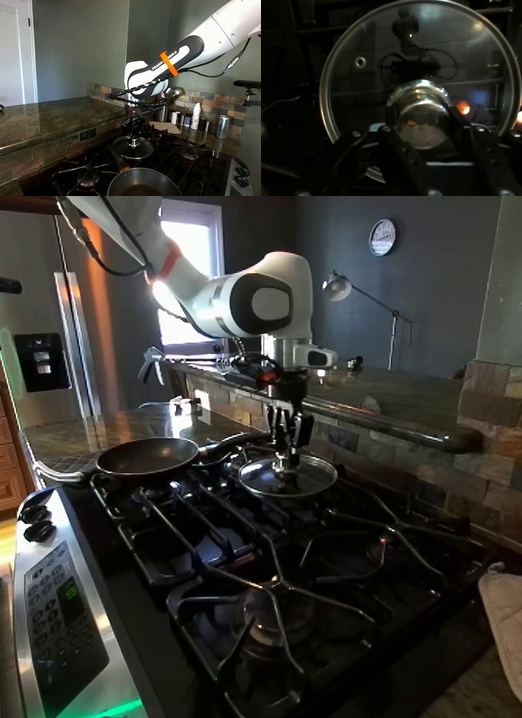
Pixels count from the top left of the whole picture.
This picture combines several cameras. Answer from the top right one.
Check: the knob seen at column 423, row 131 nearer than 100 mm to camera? No.
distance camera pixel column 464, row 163 10.0 cm.
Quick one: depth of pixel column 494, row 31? 18.1 cm.
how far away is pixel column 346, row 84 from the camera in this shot 20.4 cm.
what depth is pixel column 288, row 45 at 21.9 cm.
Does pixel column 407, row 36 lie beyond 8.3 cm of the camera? Yes.
